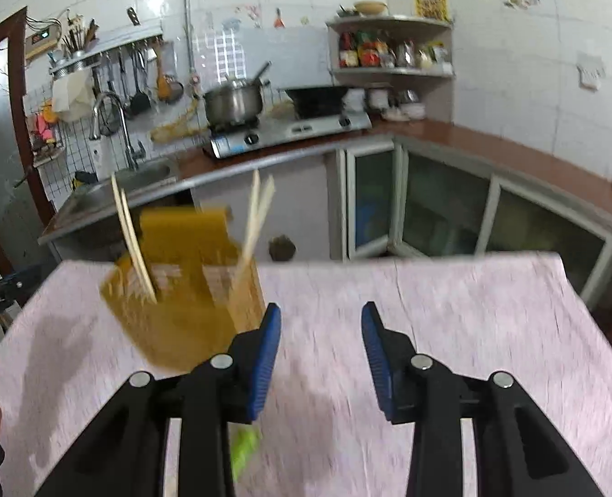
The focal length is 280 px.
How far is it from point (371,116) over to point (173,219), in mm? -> 1618 mm
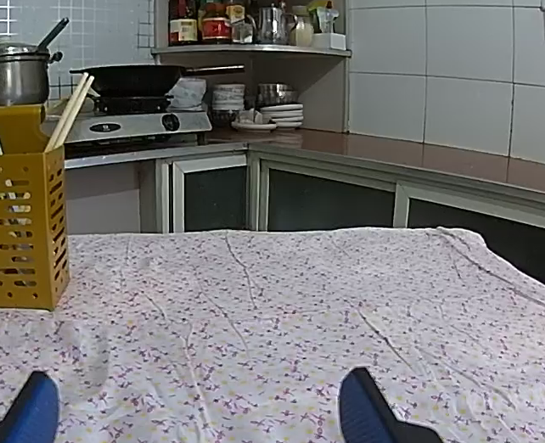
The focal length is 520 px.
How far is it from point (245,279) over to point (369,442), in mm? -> 394 mm
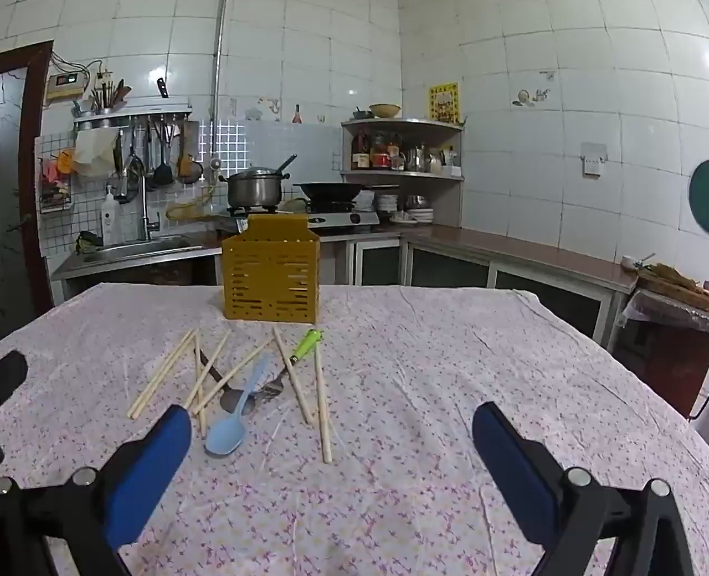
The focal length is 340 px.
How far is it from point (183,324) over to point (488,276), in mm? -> 1190 mm
